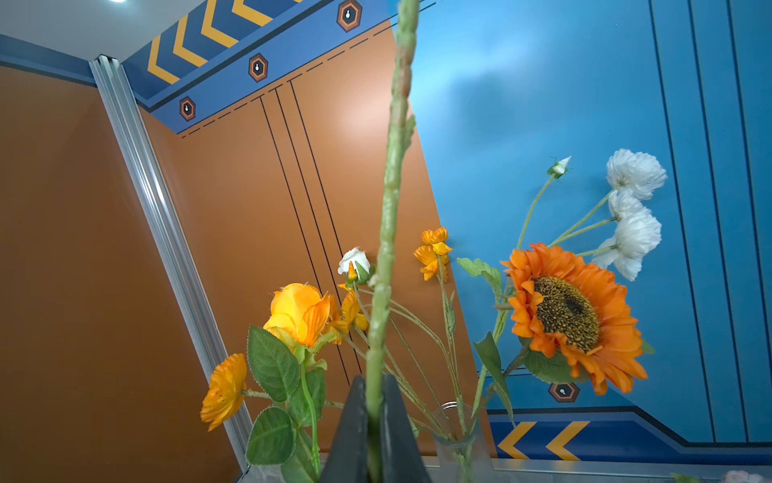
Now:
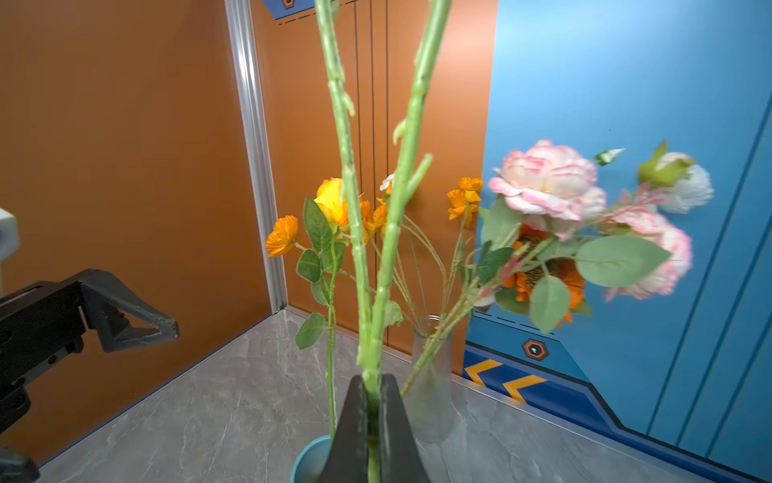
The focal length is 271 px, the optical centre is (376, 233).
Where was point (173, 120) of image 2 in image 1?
[57, 277]
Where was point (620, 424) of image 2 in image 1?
[684, 441]
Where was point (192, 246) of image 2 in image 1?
[106, 436]
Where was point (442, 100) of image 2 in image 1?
[377, 165]
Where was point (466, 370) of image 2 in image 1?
[500, 446]
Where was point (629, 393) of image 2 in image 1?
[675, 400]
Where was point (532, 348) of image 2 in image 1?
[560, 390]
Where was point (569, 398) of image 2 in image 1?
[621, 433]
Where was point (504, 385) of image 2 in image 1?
[548, 447]
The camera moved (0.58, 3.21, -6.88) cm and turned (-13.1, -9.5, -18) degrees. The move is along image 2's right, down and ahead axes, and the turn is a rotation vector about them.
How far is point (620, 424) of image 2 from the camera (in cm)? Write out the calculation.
In image 1: (684, 441)
Lens distortion: small, but non-square pixels can throw off triangulation
Depth ≈ 49.9 cm
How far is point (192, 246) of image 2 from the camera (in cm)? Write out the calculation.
In image 1: (106, 436)
Lens distortion: small, but non-square pixels can throw off triangulation
Depth ≈ 68.5 cm
